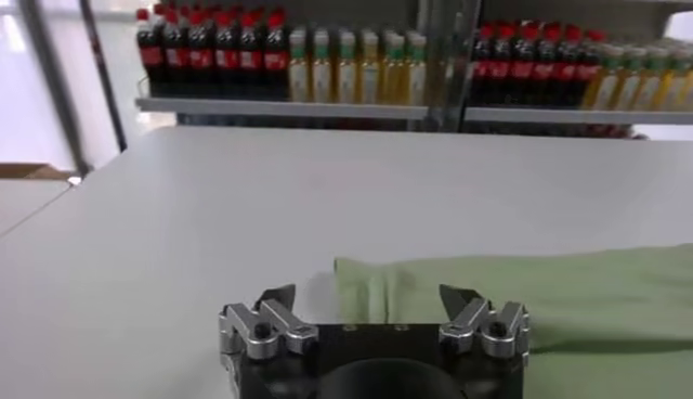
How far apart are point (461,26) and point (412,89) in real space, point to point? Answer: roughly 229 mm
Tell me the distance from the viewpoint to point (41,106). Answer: roughly 1655 mm
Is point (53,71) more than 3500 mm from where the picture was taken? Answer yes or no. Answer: no
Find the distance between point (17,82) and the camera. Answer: roughly 1597 mm
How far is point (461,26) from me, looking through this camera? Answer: roughly 902 mm
